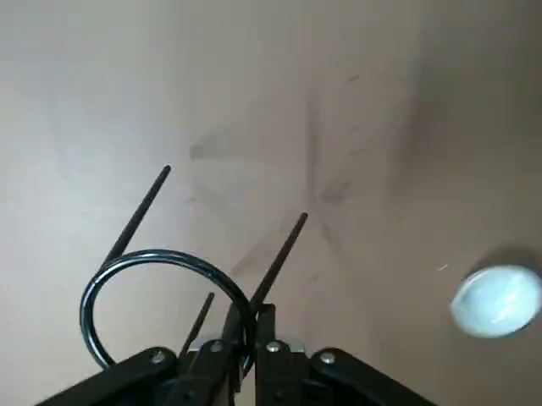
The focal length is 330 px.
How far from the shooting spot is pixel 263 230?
11.19 inches

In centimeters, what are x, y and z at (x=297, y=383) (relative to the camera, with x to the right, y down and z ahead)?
(0.7, 4.6, 8.4)

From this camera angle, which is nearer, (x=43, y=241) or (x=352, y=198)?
(x=352, y=198)

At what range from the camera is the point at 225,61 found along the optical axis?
9.47 inches

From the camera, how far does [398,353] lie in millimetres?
321

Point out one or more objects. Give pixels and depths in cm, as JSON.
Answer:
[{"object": "tripod", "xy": [165, 297], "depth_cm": 31.3}]

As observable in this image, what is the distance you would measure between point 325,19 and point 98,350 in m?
0.242

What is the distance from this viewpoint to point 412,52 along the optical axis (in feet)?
0.761

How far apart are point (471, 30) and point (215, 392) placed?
0.879ft

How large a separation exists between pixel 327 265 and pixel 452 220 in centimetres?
11.1

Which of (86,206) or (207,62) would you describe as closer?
(207,62)

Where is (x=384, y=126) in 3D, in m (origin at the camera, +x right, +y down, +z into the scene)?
(0.086, -0.060, 0.250)

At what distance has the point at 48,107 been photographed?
10.20 inches

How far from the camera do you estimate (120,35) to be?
0.782 feet

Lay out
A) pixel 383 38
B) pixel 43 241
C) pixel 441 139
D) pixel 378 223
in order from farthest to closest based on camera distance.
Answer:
1. pixel 43 241
2. pixel 378 223
3. pixel 441 139
4. pixel 383 38

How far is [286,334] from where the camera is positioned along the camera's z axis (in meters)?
0.320

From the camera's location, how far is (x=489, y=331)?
0.934 feet

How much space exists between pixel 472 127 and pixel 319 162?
11.7cm
